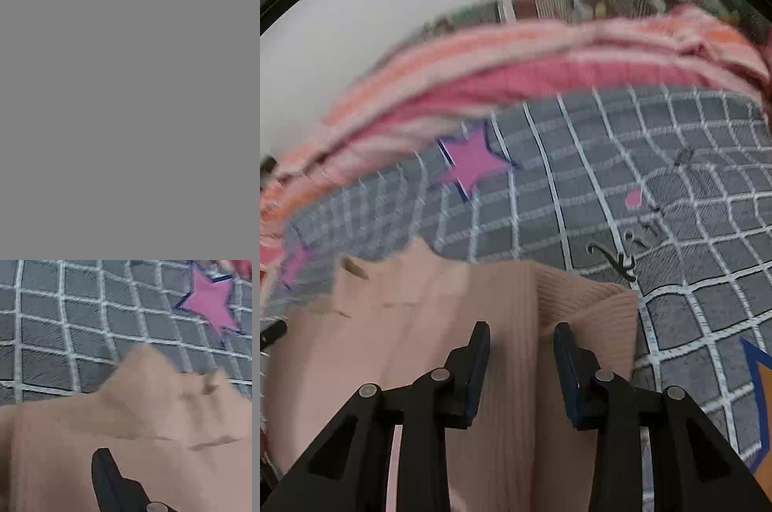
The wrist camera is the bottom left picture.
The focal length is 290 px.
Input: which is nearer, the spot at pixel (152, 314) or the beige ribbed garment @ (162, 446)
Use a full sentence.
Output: Of the spot at pixel (152, 314) and the beige ribbed garment @ (162, 446), the shallower in depth is the beige ribbed garment @ (162, 446).
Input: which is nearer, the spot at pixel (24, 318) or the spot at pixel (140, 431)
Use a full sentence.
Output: Of the spot at pixel (24, 318) and the spot at pixel (140, 431), the shallower in depth is the spot at pixel (140, 431).
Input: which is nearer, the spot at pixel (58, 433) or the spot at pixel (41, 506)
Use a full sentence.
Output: Of the spot at pixel (58, 433) and the spot at pixel (41, 506), the shallower in depth is the spot at pixel (41, 506).
